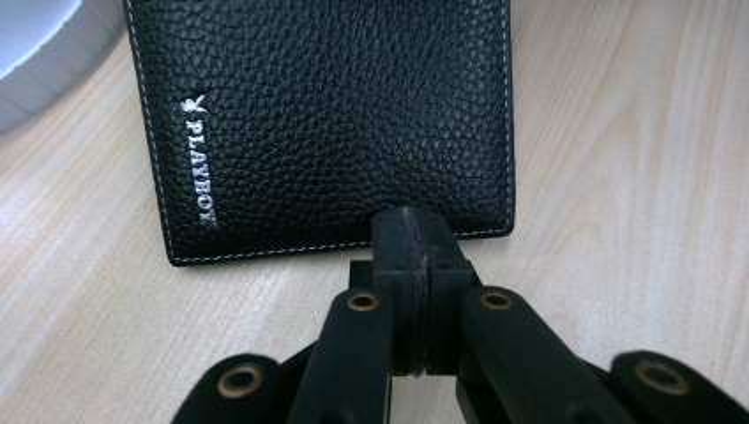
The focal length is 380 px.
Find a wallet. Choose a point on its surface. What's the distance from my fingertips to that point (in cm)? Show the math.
Where the fingertips would meet: at (407, 237), depth ≈ 11.4 cm
Wallet: at (325, 105), depth ≈ 10.8 cm
Forward = object depth − fingertip depth = 10.8 − 11.4 = -0.6 cm
Right of the fingertips ≈ -2.3 cm
Down from the fingertips ≈ -3.8 cm
Straight-line distance = √(forward² + right² + down²) = √((-0.6)² + (-2.3)² + (-3.8)²) = 4.5 cm
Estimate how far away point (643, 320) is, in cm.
11.0
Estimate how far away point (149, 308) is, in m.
0.110
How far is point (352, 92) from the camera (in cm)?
10.8
